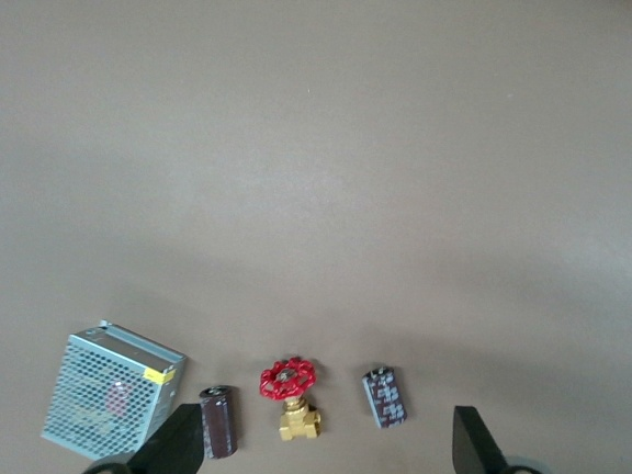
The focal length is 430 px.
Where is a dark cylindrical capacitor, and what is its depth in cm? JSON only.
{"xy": [218, 420], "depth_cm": 40.0}
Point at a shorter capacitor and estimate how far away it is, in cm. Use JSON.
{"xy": [385, 396], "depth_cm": 37.3}
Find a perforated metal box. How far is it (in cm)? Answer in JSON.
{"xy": [110, 392], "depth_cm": 39.4}
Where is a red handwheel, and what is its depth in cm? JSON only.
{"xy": [292, 391], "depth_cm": 36.3}
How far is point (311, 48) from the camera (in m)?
0.38
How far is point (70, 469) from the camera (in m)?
0.45
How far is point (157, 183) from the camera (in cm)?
41.0
